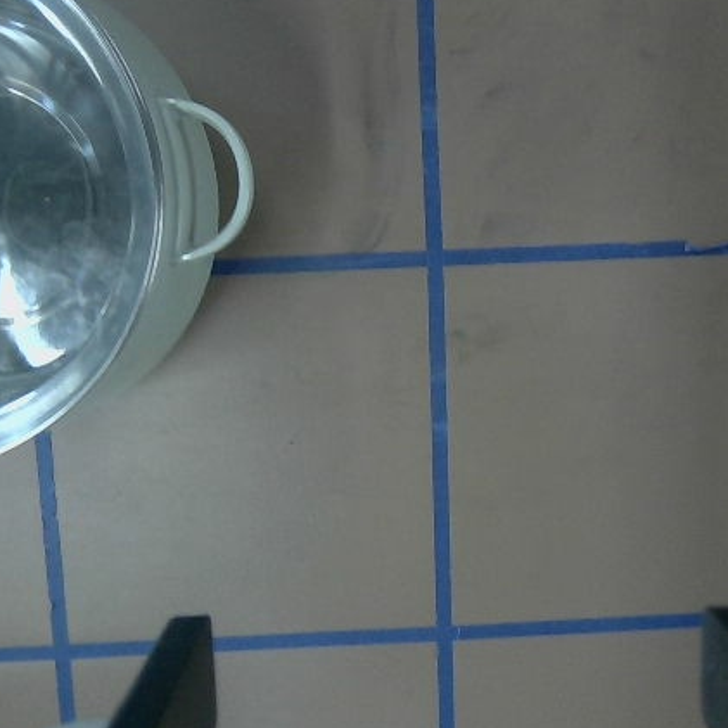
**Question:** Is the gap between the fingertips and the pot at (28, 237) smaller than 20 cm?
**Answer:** No.

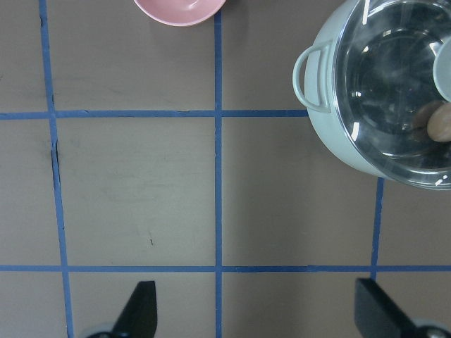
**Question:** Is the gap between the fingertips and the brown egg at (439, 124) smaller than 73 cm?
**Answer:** Yes.

